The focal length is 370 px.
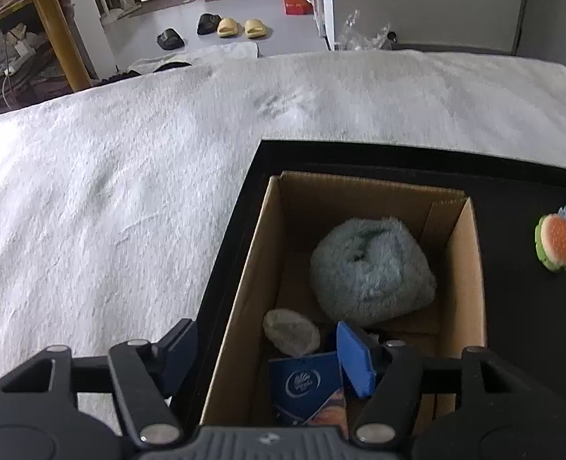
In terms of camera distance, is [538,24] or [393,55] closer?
[393,55]

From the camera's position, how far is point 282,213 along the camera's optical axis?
0.930 ft

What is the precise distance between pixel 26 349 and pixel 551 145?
2.272 ft

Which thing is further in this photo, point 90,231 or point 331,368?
point 90,231

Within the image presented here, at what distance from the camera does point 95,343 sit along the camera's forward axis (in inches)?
11.73

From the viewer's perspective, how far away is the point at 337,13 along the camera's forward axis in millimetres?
1284

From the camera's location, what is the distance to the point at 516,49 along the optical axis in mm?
1316

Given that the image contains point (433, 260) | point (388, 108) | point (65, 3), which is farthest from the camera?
point (65, 3)

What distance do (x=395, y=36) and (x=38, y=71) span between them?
1.403 m

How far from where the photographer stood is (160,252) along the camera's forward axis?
14.08 inches

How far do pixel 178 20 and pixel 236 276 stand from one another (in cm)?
229.3

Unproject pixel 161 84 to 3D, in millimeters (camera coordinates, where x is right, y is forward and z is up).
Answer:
(-212, 586, 257)

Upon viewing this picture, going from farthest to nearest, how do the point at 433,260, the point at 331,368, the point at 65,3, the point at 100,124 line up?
1. the point at 65,3
2. the point at 100,124
3. the point at 433,260
4. the point at 331,368

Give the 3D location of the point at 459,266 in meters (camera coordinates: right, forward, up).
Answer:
(0.125, 0.238, -0.025)

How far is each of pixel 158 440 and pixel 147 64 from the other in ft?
6.073

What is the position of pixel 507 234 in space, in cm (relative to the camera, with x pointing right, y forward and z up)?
(22.5, 31.9, -0.4)

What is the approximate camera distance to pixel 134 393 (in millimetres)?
71

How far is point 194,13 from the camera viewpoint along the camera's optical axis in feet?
6.756

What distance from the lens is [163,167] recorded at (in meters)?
0.452

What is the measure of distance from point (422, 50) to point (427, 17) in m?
0.154

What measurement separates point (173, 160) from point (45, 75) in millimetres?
1067

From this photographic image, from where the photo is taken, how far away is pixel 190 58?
60.69 inches

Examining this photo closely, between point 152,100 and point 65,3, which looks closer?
point 152,100
